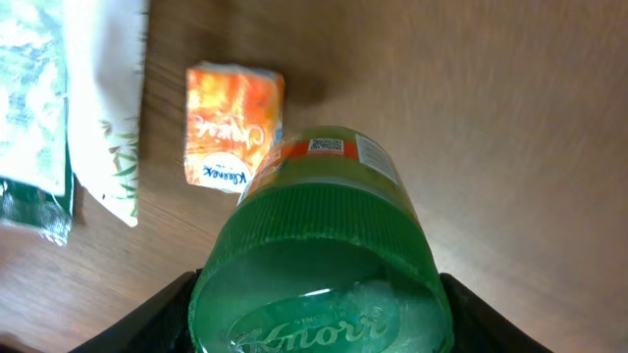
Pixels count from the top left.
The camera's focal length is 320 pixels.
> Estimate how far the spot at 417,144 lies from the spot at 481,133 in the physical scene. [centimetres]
4.0 cm
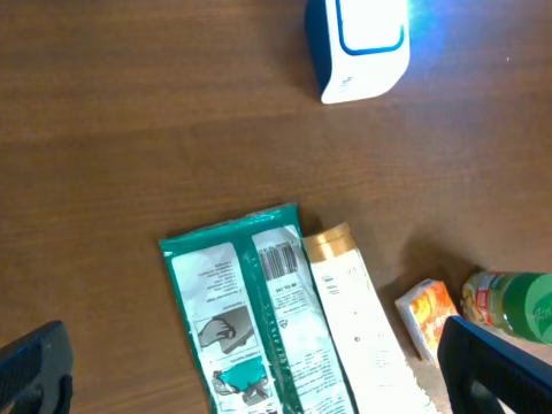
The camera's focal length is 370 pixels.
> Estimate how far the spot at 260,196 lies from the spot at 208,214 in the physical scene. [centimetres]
5.8 cm
